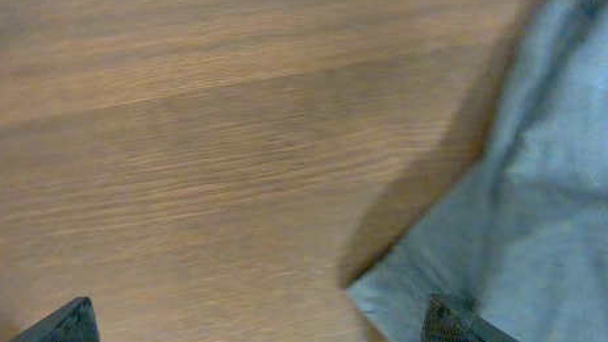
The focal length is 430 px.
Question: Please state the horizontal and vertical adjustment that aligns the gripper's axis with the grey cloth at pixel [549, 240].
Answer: right by 20.3 centimetres; down by 10.5 centimetres

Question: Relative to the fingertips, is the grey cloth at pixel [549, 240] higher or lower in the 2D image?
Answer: higher

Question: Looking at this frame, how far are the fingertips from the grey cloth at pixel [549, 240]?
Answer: 28.8 centimetres

